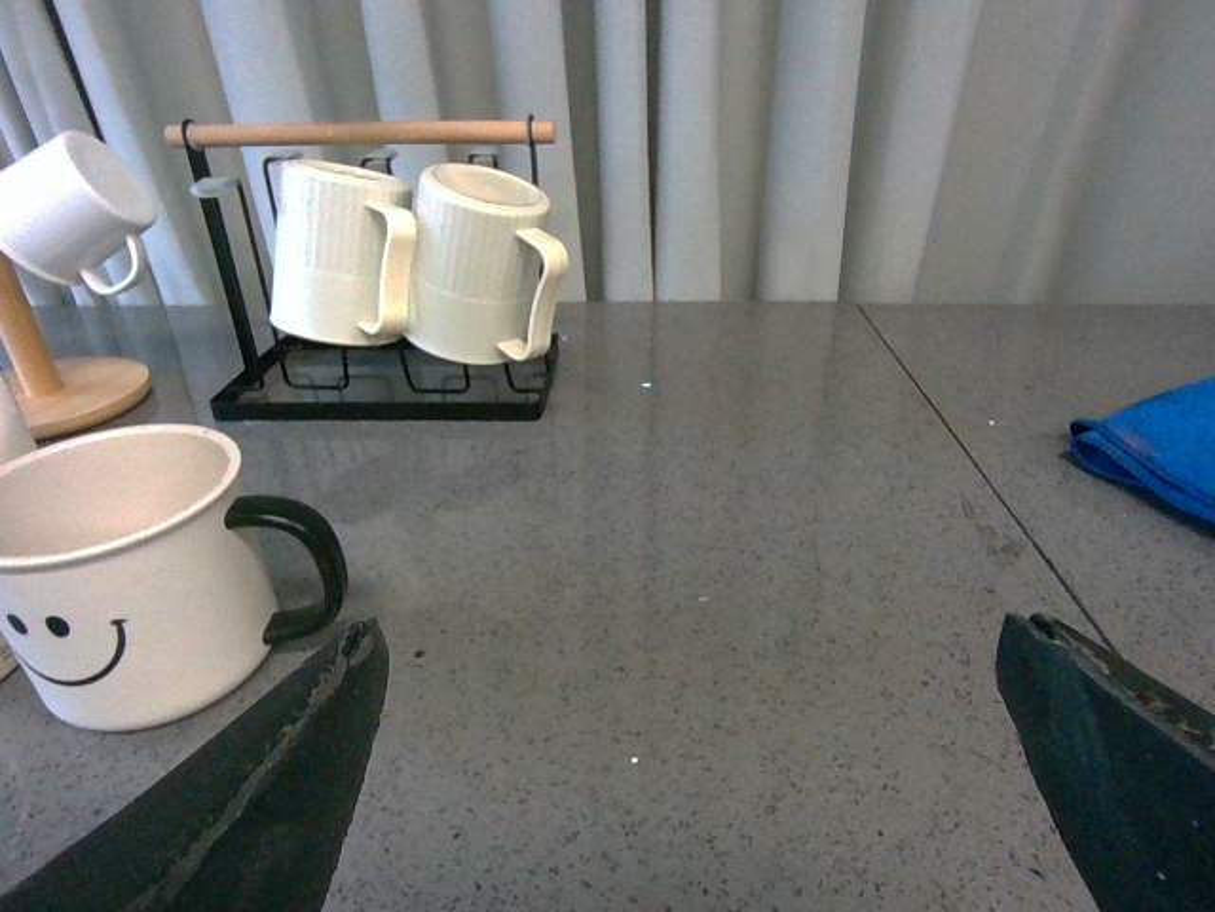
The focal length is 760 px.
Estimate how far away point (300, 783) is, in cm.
7.7
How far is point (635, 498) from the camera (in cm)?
41.7
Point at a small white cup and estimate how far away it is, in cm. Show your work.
Position in the image: (344, 236)
Opposite edges: (335, 342), (351, 168)
Span in pixels = √((351 - 335)² + (342 - 168)²) = 175 px
Real span ≈ 10.1 cm
Depth = focal length × real span / span in pixels = 760 × 10.1 / 175 = 43.9 cm
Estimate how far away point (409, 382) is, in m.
0.546
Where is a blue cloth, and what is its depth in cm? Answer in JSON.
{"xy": [1153, 445], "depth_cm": 41.2}
